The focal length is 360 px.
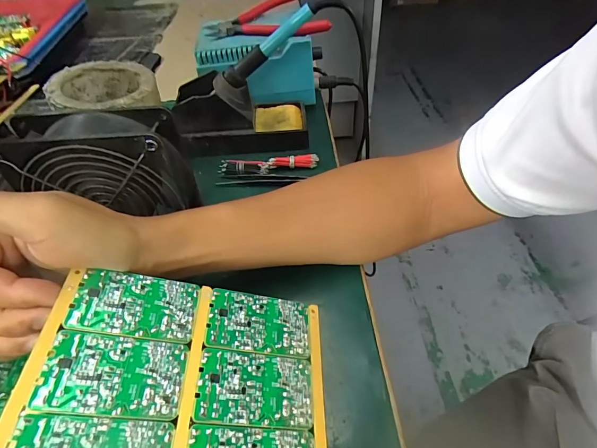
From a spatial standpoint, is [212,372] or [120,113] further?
[120,113]

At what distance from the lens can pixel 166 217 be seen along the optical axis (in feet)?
0.771

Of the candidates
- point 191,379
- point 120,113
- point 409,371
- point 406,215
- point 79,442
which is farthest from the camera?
point 409,371

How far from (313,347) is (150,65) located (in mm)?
558

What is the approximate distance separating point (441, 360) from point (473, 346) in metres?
0.113

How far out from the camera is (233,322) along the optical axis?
8.34 inches

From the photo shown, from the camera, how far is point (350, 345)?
25.6 cm

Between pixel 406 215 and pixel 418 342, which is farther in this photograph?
pixel 418 342

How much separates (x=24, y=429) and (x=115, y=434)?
1.38 inches

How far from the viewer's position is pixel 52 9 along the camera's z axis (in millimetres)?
676

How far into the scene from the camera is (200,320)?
205 mm

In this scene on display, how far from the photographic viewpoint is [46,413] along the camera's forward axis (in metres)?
0.155

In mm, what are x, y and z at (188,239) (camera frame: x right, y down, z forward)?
(-72, 10, 235)

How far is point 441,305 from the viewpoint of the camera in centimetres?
115.7

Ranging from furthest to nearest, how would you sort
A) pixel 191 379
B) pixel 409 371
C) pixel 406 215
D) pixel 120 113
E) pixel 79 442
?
pixel 409 371, pixel 406 215, pixel 120 113, pixel 191 379, pixel 79 442

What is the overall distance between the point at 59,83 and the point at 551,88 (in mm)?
415

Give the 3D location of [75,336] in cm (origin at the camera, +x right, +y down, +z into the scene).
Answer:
(-11.0, 5.5, 17.7)

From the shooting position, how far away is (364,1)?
5.018ft

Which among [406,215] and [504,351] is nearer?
[406,215]

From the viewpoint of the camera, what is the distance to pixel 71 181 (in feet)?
0.842

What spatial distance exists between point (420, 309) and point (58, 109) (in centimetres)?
108.0

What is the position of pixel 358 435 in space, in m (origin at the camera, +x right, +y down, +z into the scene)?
(0.036, 0.127, 0.216)

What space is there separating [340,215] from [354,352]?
99 mm
